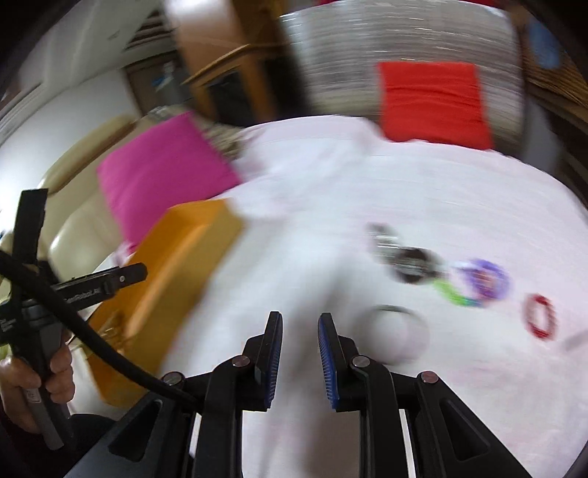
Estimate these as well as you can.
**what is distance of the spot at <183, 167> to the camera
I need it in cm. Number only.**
52.4

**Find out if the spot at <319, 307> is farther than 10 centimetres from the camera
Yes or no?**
Yes.

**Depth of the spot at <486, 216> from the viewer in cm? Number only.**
25.1

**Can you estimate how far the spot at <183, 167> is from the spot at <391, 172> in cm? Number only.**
52.3

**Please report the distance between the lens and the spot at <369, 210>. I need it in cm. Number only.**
33.2

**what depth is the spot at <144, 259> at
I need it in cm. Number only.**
38.8

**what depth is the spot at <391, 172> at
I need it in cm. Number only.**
41.0

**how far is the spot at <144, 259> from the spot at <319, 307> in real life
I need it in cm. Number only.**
37.2

